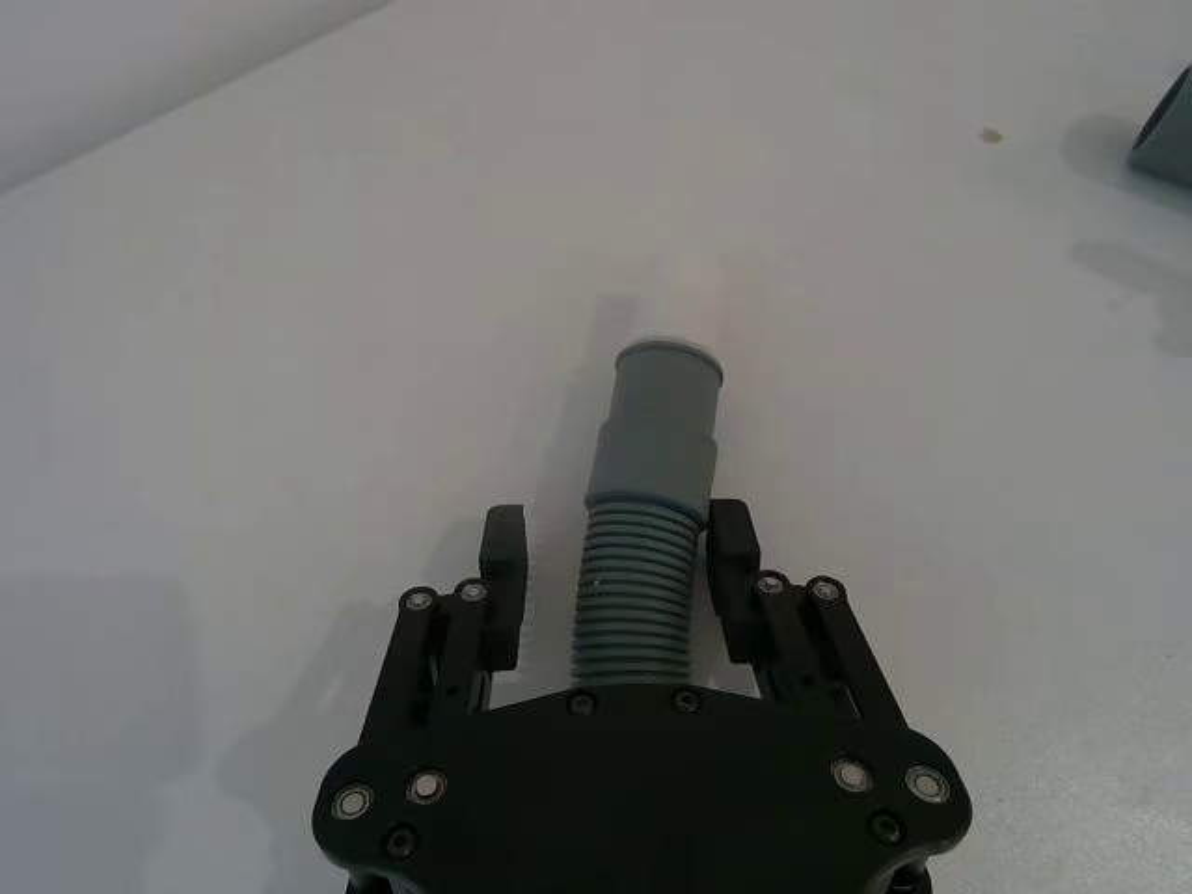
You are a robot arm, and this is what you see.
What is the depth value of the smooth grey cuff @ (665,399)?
16.7 centimetres
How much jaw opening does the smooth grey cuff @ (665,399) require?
2.5 centimetres
